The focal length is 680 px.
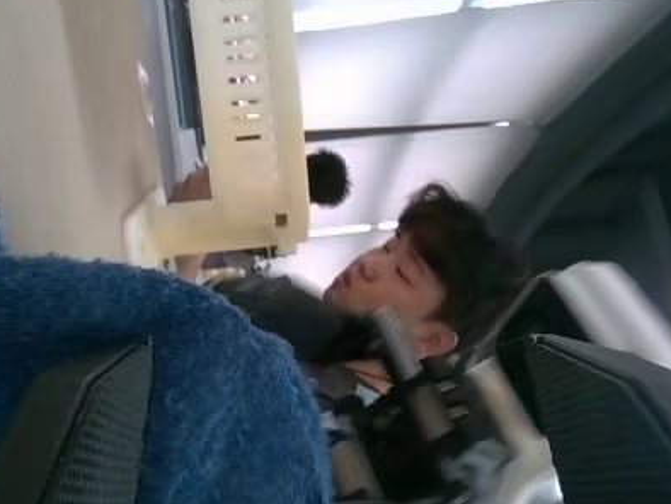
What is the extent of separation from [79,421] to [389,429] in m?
0.154

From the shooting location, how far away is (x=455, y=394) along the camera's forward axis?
21.1 cm

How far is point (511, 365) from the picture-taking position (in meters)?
0.210

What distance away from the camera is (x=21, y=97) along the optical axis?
0.669 feet

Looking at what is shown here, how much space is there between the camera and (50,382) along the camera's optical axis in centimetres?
8.2

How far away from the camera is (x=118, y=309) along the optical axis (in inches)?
3.75

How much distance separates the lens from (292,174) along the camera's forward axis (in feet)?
1.121

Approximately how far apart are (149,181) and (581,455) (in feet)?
1.491

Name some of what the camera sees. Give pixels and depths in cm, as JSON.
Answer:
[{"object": "person", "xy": [414, 261], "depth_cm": 92.5}]

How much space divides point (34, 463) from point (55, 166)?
189 millimetres

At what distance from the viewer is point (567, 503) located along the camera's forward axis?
3.56 inches

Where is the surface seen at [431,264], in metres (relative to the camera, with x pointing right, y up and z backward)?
(0.128, -0.019, -0.914)

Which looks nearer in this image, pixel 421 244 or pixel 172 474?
pixel 172 474

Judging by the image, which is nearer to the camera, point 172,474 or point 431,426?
point 172,474

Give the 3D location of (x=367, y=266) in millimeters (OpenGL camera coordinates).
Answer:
(43, -22, -950)

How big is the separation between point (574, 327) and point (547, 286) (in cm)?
2.0

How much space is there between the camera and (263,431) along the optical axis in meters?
0.112
